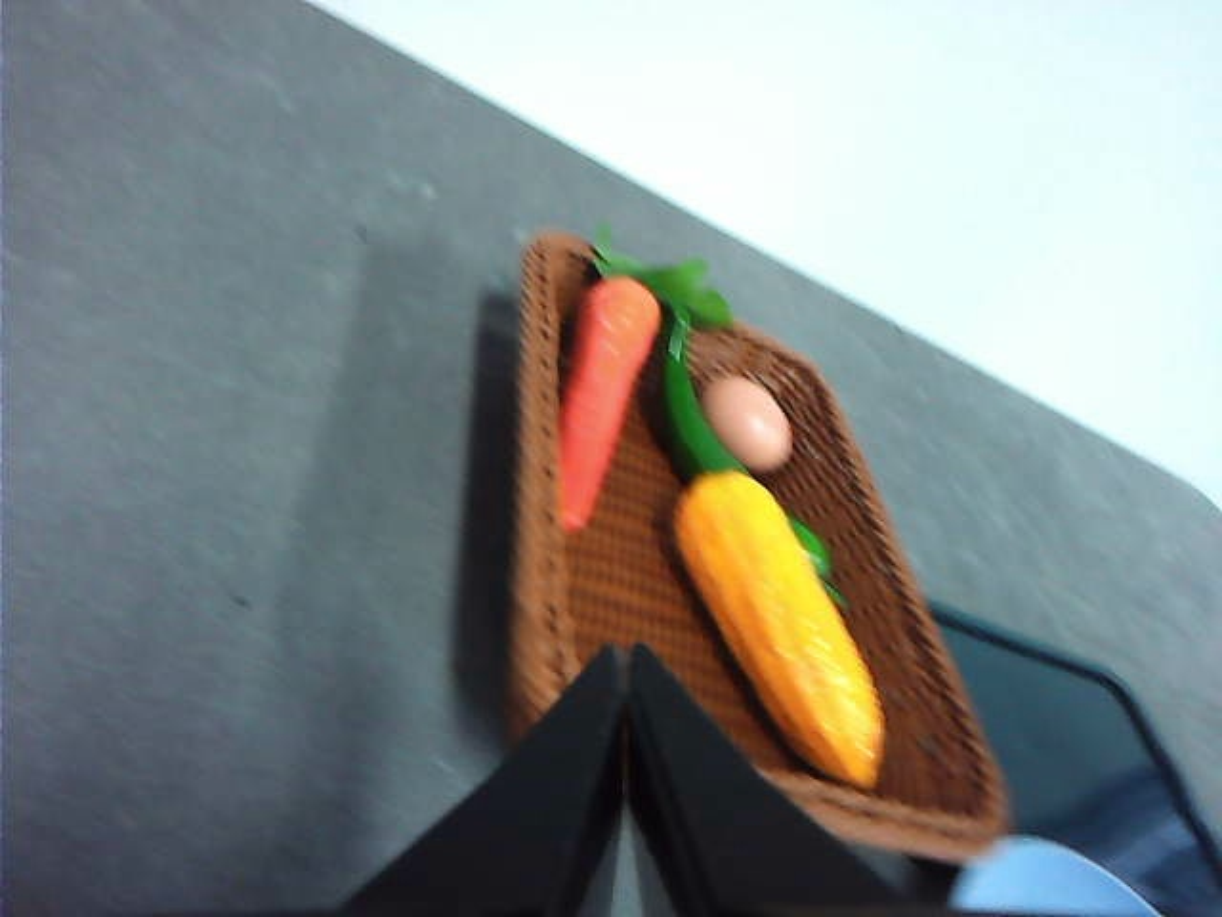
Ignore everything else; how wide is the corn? 1.7 inches
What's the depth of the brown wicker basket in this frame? 14.2 inches
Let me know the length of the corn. 5.6 inches
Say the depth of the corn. 13.3 inches
